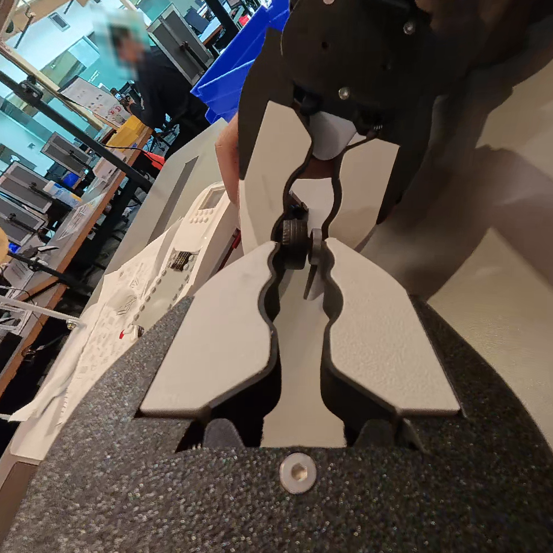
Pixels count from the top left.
<question>What's the distance to the spot at (391, 5) from the camera position?
A) 13.2 centimeters
B) 25.0 centimeters
C) 90.1 centimeters
D) 47.5 centimeters</question>
<answer>A</answer>
<question>In this picture, how far from the camera is the spot at (336, 446)?
A) 8.5 centimeters
B) 17.5 centimeters
C) 4.2 centimeters</question>
<answer>B</answer>
<question>Is the spot at (356, 350) in front of the spot at (297, 38), as seen from the camera?
A) Yes
B) No</question>
<answer>A</answer>
